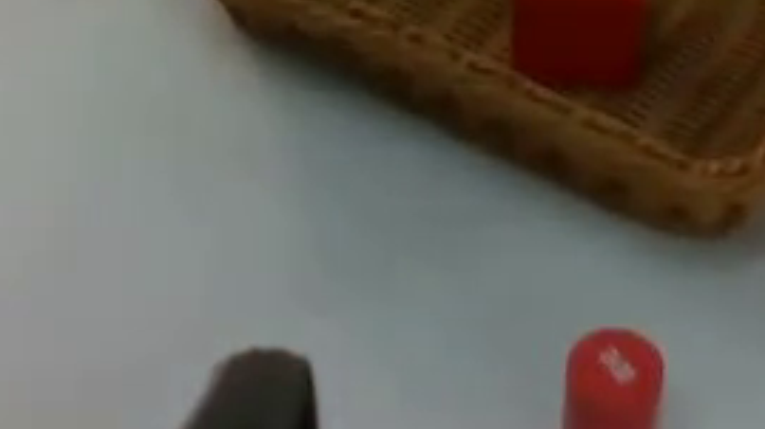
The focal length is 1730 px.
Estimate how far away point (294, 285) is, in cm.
61.4
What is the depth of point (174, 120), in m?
0.679
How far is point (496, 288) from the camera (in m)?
0.612
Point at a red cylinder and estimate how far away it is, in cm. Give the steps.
Position in the image: (612, 365)
Opposite edges: (565, 422), (656, 428)
Span in the image = √((656 − 565)² + (428 − 422)²) = 91 px
Physical span ≈ 2.7 cm
Depth = focal length × physical span / span in the image = 1730 × 2.7 / 91 = 51.3 cm
